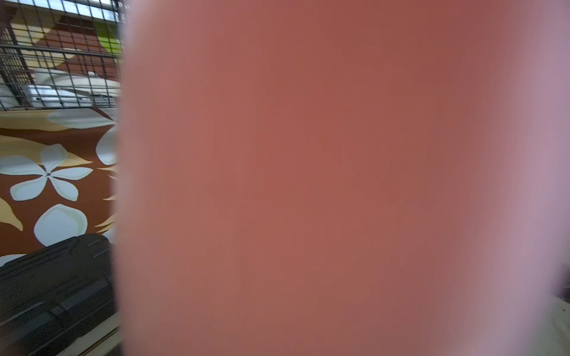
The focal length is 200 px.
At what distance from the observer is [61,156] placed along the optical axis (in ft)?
1.07

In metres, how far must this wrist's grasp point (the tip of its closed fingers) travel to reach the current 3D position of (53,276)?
0.36

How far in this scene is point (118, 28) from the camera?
299mm

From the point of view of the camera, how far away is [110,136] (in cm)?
35.9

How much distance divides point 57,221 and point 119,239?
0.46m

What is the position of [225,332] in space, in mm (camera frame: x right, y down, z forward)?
(-21, 53, 72)

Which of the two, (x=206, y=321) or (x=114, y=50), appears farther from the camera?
(x=114, y=50)

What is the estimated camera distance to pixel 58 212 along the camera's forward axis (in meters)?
0.35

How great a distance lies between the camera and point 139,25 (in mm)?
52

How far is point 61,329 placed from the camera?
0.783ft

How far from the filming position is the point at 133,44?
0.174ft

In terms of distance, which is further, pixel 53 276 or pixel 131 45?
pixel 53 276

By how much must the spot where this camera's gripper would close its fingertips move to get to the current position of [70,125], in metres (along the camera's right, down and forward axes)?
(-0.343, -0.127, 0.224)

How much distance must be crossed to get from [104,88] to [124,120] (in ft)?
0.78

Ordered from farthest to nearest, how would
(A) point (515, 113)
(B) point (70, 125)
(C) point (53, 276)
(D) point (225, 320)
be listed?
(B) point (70, 125) > (C) point (53, 276) > (D) point (225, 320) > (A) point (515, 113)

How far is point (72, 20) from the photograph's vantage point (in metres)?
0.27

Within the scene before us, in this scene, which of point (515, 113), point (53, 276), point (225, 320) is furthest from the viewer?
point (53, 276)

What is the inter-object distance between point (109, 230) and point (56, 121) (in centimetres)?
20.9

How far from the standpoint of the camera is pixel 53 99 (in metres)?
0.20

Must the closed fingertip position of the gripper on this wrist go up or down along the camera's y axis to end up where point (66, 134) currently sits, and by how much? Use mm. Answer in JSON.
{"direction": "up", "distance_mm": 113}

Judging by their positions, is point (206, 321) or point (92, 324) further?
point (92, 324)

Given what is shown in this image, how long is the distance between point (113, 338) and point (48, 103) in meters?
0.28

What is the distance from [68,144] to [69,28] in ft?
0.53

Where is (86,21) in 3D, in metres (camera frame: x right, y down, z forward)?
(-0.278, -0.204, 0.280)

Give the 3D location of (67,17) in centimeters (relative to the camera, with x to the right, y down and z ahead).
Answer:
(-29.0, -20.0, 26.7)

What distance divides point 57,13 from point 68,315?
357 mm

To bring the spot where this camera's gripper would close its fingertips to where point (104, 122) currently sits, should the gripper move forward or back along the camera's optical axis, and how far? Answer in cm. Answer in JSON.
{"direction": "forward", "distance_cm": 25.1}
